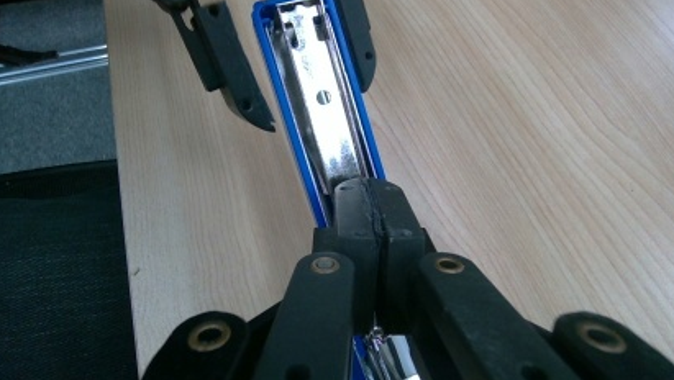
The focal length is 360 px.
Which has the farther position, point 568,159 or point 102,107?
point 102,107

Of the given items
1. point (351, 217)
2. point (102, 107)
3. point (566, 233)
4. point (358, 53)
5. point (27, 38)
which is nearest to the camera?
point (351, 217)

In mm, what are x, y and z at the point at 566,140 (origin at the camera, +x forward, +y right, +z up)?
(190, 123, 27)

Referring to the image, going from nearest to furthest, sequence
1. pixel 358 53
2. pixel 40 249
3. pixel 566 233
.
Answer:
pixel 358 53 < pixel 566 233 < pixel 40 249

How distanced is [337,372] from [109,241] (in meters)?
0.196

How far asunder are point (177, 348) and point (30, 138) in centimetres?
116.6

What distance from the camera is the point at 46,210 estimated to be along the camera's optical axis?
0.218 metres

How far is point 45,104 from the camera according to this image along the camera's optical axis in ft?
3.168

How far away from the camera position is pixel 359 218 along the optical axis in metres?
0.083

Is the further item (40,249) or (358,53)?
(40,249)

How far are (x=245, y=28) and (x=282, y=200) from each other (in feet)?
0.388

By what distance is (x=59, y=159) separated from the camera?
89.1 centimetres

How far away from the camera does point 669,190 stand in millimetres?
178

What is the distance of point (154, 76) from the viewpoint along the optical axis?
199 mm

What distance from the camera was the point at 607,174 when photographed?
0.594 feet

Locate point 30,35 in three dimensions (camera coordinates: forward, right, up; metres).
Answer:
(1.077, -0.929, 0.470)

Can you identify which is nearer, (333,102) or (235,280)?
(333,102)

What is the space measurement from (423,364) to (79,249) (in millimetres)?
195

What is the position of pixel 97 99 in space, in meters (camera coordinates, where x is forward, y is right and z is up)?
(0.979, -0.661, 0.251)

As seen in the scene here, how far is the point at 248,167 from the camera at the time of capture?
175 mm

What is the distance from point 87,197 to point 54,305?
0.097m

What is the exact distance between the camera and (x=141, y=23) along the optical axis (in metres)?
0.219

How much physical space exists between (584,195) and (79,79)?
4.053 feet
